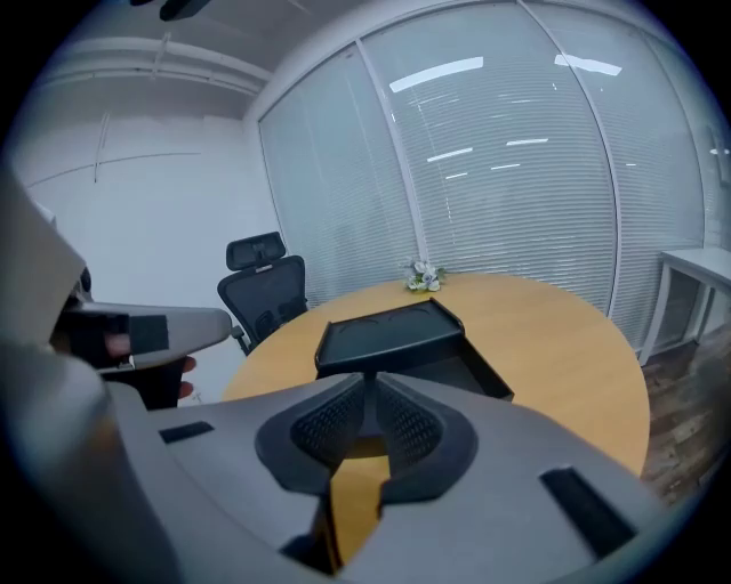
<question>Find the depth of the spot at pixel (281, 313). In millimetres, please.</question>
<answer>973 mm</answer>
<question>please estimate depth for the spot at pixel (400, 226)
In millimetres, please.</question>
<answer>851 mm</answer>
<question>What depth would a depth sensor at the camera report for the spot at pixel (408, 324)? In millimetres, please.</question>
<answer>288 mm</answer>
<question>Guess how far the spot at pixel (424, 211) is from the lens. In millimetres, please.</question>
<answer>770 mm</answer>
